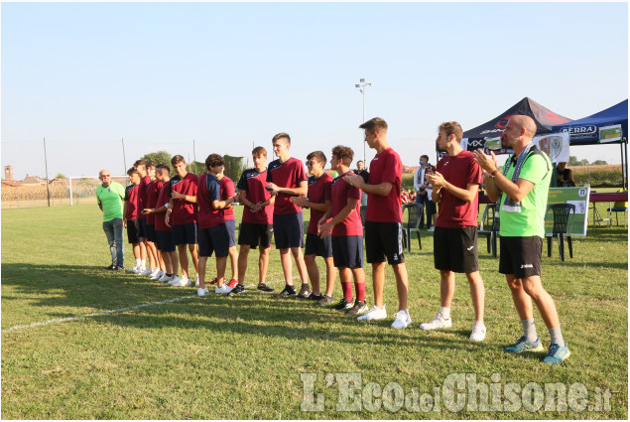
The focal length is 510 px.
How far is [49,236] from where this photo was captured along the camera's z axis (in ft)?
52.6

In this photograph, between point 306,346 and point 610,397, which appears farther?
point 306,346

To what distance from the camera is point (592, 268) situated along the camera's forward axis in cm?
796

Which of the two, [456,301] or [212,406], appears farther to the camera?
[456,301]

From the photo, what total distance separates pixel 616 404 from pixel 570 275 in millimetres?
4551

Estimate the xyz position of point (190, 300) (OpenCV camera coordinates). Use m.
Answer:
(-1.66, 1.19, 6.79)

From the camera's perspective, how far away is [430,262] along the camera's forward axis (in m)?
9.11

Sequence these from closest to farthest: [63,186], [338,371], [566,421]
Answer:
[566,421]
[338,371]
[63,186]

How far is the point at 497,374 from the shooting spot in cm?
382

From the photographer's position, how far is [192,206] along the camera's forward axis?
801 cm

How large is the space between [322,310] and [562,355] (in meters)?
2.73

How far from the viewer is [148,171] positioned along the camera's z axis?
9195 millimetres

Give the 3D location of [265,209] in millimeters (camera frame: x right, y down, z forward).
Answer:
(-703, -28, 7207)

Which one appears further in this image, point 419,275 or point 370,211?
point 419,275

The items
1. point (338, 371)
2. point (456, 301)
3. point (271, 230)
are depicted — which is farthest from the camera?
point (271, 230)

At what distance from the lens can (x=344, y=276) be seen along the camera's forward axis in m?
6.00

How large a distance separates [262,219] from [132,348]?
2.87m

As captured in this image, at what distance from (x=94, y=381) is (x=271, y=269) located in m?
5.17

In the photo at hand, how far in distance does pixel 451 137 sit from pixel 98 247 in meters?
10.9

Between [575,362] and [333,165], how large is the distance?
3.20 m

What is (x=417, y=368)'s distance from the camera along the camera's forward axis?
3.98m

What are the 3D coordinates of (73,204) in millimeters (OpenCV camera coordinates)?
(-20854, -601, 44000)

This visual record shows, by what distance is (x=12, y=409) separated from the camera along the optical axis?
3.53m
